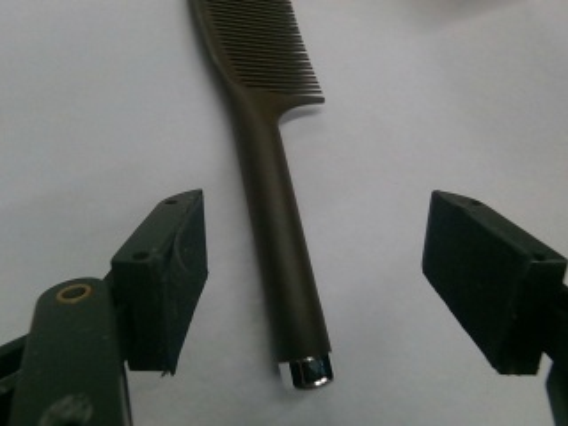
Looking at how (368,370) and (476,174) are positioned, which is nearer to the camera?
(368,370)

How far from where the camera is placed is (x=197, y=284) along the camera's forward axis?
0.303 feet

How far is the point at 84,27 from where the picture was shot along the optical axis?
0.159 metres

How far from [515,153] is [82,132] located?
21.5cm

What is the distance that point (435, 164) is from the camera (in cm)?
19.4

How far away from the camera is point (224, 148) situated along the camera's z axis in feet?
0.532

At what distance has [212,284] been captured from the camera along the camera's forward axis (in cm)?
14.5

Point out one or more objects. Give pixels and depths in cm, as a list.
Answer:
- dark comb [277, 220]: 14.6 cm

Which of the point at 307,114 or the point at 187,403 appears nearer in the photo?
the point at 187,403

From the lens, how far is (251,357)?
14.1 centimetres

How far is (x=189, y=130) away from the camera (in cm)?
16.0

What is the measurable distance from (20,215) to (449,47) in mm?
229

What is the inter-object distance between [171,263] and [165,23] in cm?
13.9

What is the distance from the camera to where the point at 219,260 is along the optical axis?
148 mm

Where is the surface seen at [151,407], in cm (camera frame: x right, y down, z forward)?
(-4.4, 6.5, 12.7)

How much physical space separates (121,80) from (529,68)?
23.5cm

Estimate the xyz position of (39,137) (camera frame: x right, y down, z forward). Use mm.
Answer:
(-91, -28, 141)
